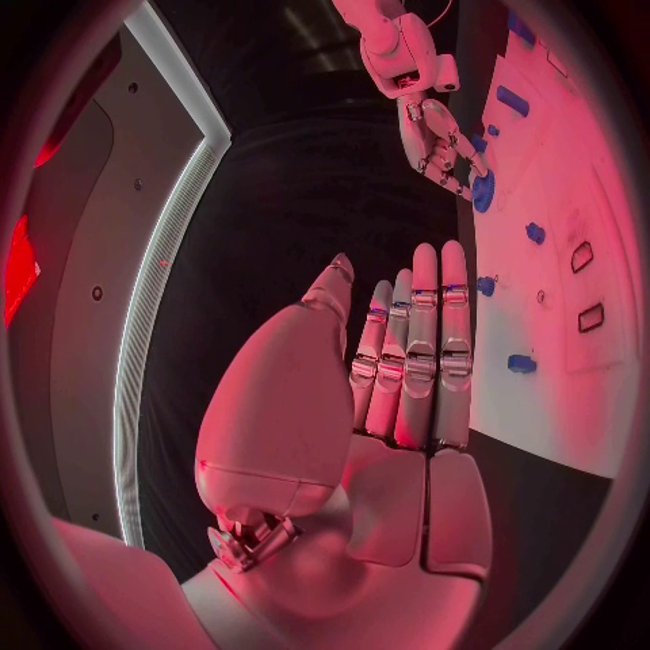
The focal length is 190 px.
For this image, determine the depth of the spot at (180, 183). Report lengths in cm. Close to 93.3 cm.
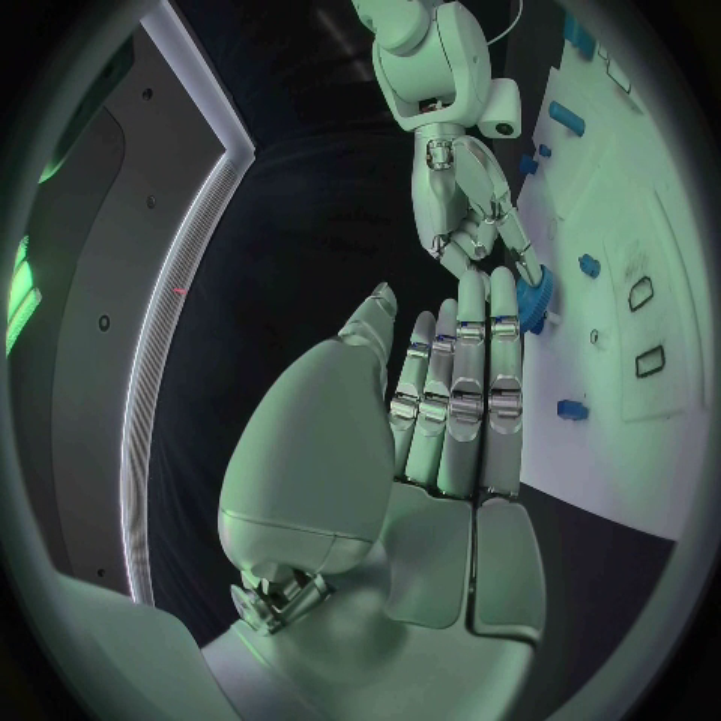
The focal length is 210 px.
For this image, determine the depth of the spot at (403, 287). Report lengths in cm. Close to 63.0 cm.
